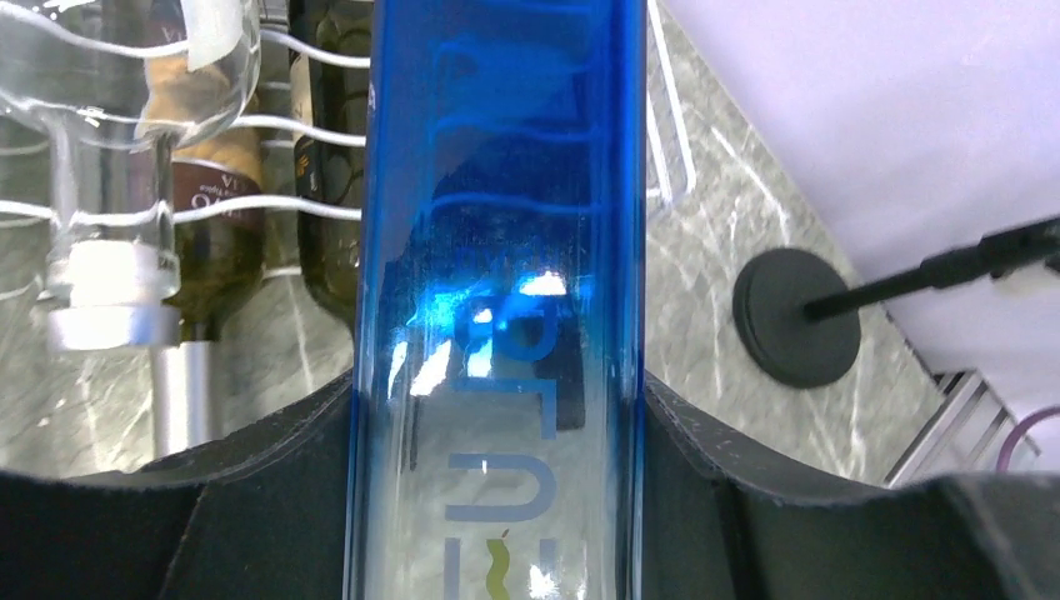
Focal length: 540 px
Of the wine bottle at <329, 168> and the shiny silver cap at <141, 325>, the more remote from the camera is the wine bottle.
